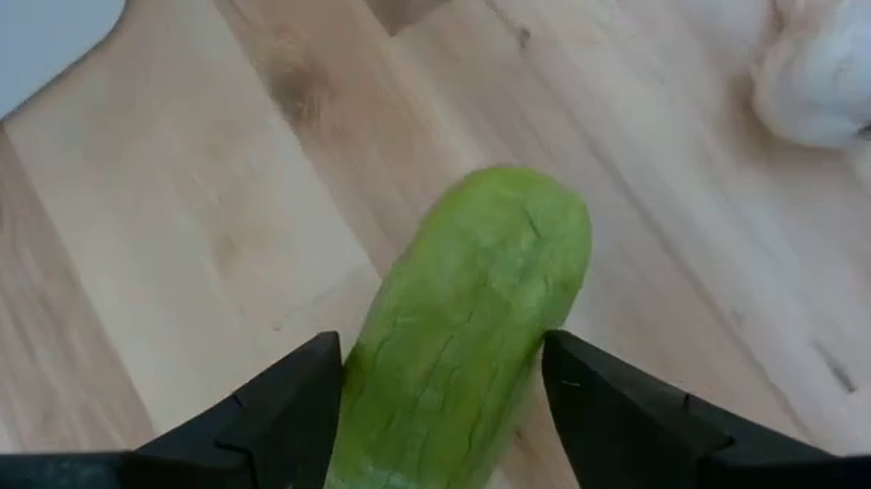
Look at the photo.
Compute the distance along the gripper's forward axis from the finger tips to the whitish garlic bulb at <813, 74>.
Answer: 2.6 cm.
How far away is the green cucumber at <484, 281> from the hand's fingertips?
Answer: 1.9 cm.
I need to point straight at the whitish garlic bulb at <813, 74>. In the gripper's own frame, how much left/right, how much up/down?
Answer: Right 8.7 cm and up 6.0 cm.
